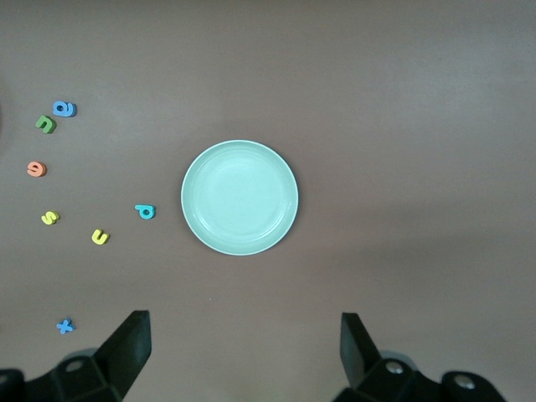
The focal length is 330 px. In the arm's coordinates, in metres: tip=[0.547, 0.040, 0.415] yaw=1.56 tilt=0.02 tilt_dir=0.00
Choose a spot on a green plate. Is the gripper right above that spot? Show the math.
Green plate: pixel (239, 194)
Spot straight below the gripper: (261, 205)
Offset right in the picture ~ -0.039 m
Offset up in the picture ~ 0.020 m
Picture right, in the arm's axes = (cos(yaw), sin(yaw)) = (cos(1.56), sin(1.56)) = (0.011, 1.000)
Picture up, in the arm's axes = (-sin(yaw), cos(yaw)) = (-1.000, 0.011)
Move = offset right * picture right + offset up * picture up = -0.039 * (0.011, 1.000) + 0.020 * (-1.000, 0.011) = (-0.020, -0.039) m
Goal = tip + move = (0.547, 0.040) + (-0.020, -0.039) = (0.527, 0.001) m
Length of the move = sqrt((-0.020)**2 + (-0.039)**2) = 0.044 m
Lined up (within 0.02 m)? 0.044 >= 0.02, so no
